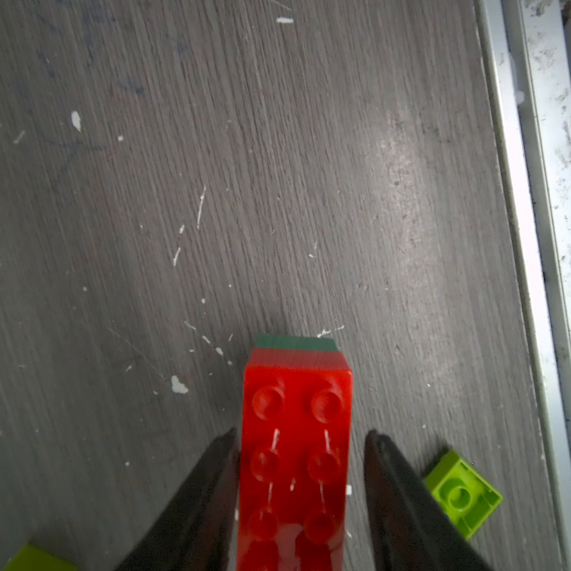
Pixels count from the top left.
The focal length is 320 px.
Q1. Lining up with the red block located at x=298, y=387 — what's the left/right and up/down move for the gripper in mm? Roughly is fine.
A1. Jog 1 millimetre to the right and 23 millimetres up.

